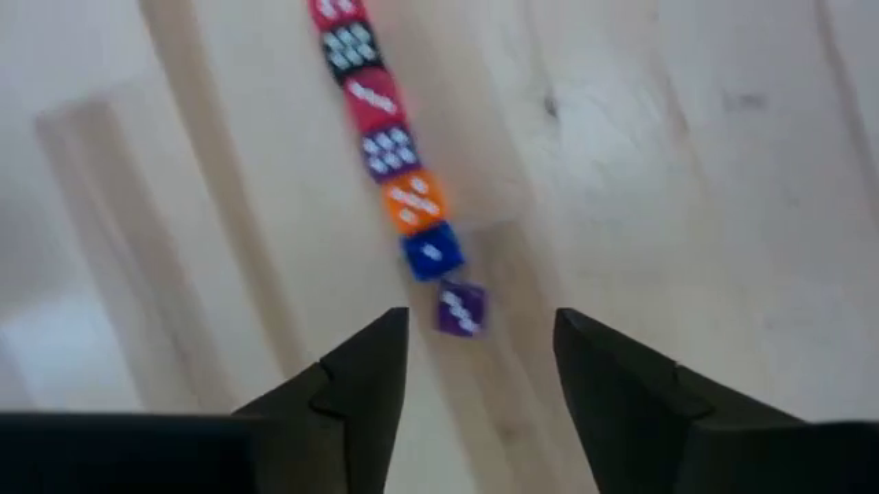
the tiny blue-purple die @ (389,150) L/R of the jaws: left
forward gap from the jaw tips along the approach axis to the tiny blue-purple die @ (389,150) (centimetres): 2
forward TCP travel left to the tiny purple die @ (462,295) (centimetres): 1
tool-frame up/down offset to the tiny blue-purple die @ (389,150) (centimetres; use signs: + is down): -4
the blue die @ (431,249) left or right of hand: left
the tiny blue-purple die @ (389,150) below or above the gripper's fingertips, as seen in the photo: above
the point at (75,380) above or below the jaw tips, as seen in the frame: below
